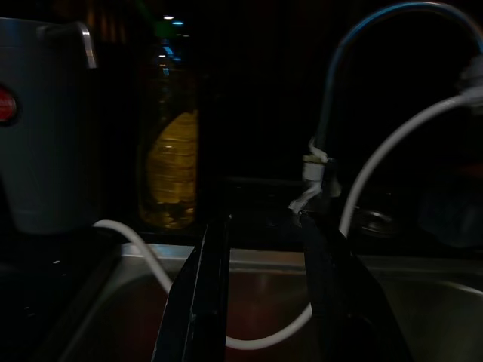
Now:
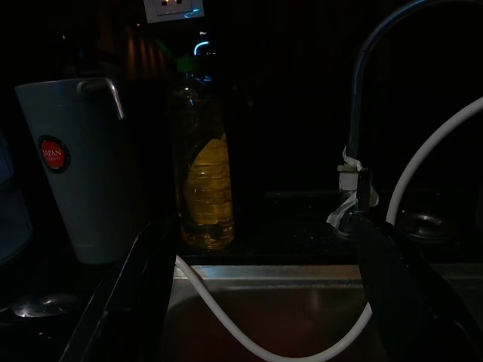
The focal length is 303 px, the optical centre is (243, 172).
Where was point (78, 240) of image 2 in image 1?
[19, 205]
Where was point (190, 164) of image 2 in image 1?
[156, 136]
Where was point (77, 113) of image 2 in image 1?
[35, 61]
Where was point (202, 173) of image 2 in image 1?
[168, 146]
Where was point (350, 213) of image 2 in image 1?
[312, 201]
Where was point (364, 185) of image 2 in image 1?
[327, 177]
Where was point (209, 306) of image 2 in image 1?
[163, 285]
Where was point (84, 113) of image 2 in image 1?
[44, 63]
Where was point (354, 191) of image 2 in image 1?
[317, 182]
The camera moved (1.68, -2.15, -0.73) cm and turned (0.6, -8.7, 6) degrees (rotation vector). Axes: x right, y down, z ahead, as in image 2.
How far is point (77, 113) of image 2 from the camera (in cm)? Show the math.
Same point in image 1: (35, 61)
Lens distortion: small
Corrected for the turn = (35, 61) rotated by (-0.6, 8.7, -6) degrees = (88, 92)
Disparity in y = 92 - 113 = -21 px
Pixels from centre = 92 - 172 = -80 px
Depth = (focal length * move down - pixels from centre * move ahead) / disparity = (303 * (-2.15) - (-80) * (-0.73)) / (-21) = (-651.45 - 58.4) / (-21) = -709.85 / (-21) = 33.8 cm
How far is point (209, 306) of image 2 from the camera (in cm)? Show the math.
Same point in image 1: (163, 285)
Lens distortion: small
Corrected for the turn = (163, 285) rotated by (-0.6, 8.7, -6) degrees = (222, 291)
Disparity in y = 291 - 306 = -15 px
Pixels from centre = 291 - 172 = 119 px
Depth = (focal length * move down - pixels from centre * move ahead) / disparity = (303 * (-2.15) - 119 * (-0.73)) / (-15) = (-651.45 - (-86.87)) / (-15) = -564.58 / (-15) = 37.6 cm
